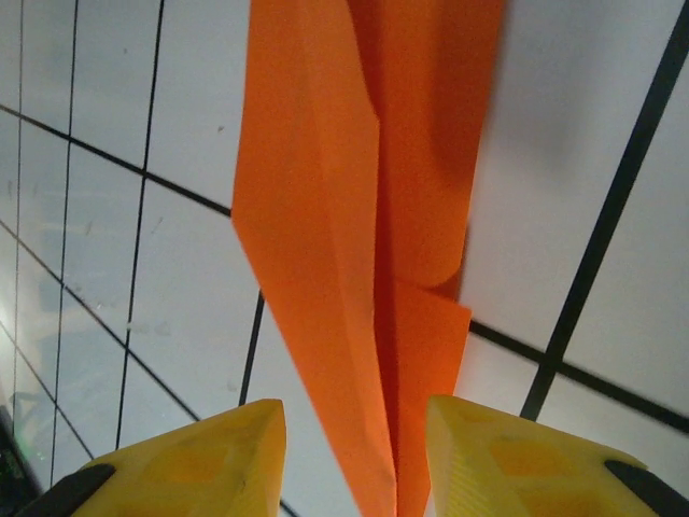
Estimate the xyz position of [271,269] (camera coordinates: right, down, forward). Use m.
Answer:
(-0.027, 0.002, 0.158)

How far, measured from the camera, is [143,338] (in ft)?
0.743

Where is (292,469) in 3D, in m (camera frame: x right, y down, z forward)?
(-0.020, 0.078, 0.160)

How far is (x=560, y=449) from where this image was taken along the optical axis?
66 mm

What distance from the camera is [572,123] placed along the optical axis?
94 millimetres

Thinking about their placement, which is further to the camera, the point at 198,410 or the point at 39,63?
the point at 39,63

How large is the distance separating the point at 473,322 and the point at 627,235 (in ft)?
0.133

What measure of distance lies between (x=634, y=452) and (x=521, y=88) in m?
0.085

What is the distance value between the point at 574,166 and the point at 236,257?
124mm

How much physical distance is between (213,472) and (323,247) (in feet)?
0.282

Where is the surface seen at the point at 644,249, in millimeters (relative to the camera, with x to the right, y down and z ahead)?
(62, -3, 87)

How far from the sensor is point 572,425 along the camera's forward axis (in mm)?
98

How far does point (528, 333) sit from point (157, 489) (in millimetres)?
85

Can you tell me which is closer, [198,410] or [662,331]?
[662,331]

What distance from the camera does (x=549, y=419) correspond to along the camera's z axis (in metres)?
0.101

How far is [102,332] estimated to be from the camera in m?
0.258

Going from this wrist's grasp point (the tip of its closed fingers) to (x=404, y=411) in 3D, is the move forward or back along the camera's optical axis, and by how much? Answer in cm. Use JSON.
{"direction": "forward", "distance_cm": 3.1}

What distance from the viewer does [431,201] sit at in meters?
0.115

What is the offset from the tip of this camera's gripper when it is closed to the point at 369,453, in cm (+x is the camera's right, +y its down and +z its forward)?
(0.6, 2.6, 4.0)

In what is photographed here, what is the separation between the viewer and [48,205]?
0.300m

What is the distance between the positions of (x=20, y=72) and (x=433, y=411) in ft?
1.279

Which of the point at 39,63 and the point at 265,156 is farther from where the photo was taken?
the point at 39,63

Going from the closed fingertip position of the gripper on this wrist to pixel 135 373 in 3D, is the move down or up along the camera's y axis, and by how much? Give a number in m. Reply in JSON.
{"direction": "down", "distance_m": 0.027}

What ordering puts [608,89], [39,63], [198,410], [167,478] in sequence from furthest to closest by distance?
[39,63] > [198,410] > [608,89] > [167,478]

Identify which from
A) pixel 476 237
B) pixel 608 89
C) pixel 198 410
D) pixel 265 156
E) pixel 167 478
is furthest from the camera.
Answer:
pixel 198 410

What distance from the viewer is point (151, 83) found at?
203 mm

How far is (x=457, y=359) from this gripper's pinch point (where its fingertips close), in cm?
3.6
